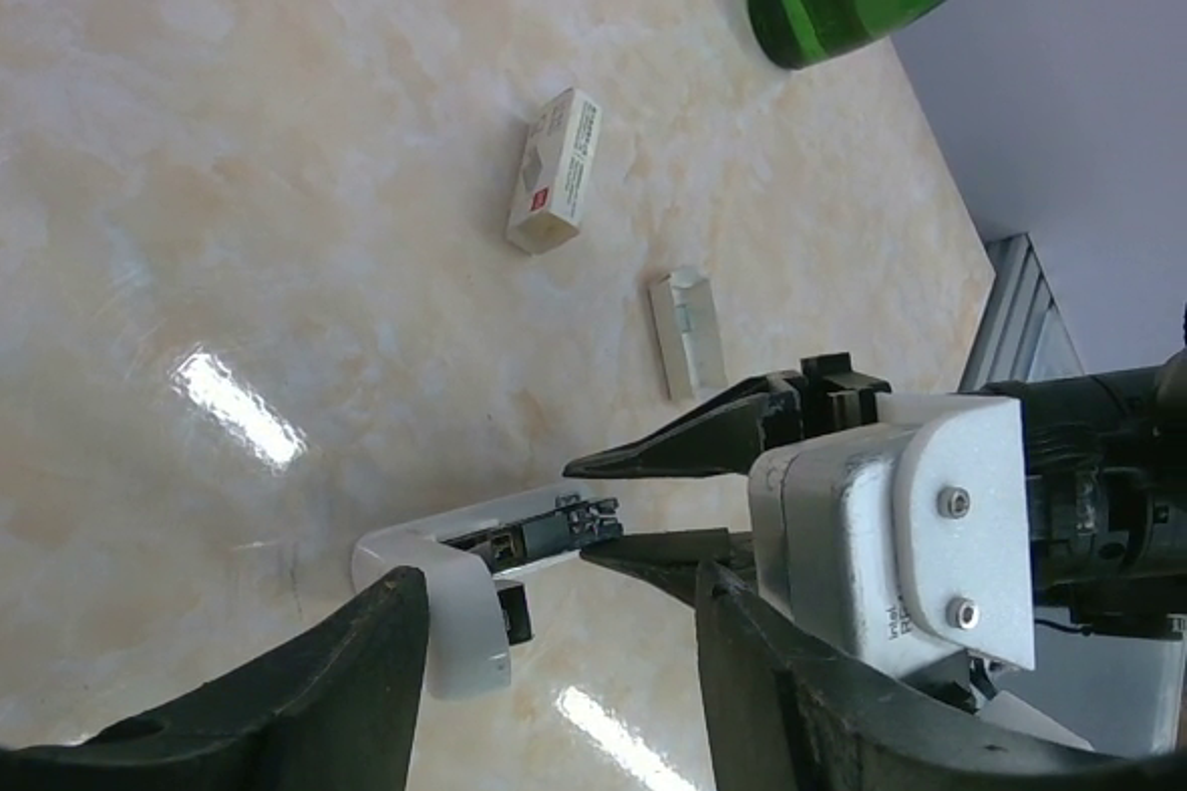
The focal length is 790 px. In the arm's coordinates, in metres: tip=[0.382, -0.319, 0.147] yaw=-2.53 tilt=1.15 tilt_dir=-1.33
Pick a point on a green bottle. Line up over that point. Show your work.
Green bottle: pixel (799, 31)
Where the gripper would land: (491, 587)
Gap right in the picture ≈ 0.245 m
Gap up in the picture ≈ 0.303 m
Picture right, in the arm's axes = (cos(yaw), sin(yaw)) = (cos(-2.53), sin(-2.53)) = (-0.819, -0.574)
Picture up, in the arm's axes = (-sin(yaw), cos(yaw)) = (0.574, -0.819)
Move = gap right × picture right + gap up × picture up = 0.245 × (-0.819, -0.574) + 0.303 × (0.574, -0.819) = (-0.027, -0.389) m
New position = tip + move = (0.382, -0.319) + (-0.027, -0.389) = (0.355, -0.708) m
Distance to move = √((-0.027)² + (-0.389)²) = 0.390 m
Lined up before the move (within 0.02 m)? 0.390 ≥ 0.02, so no
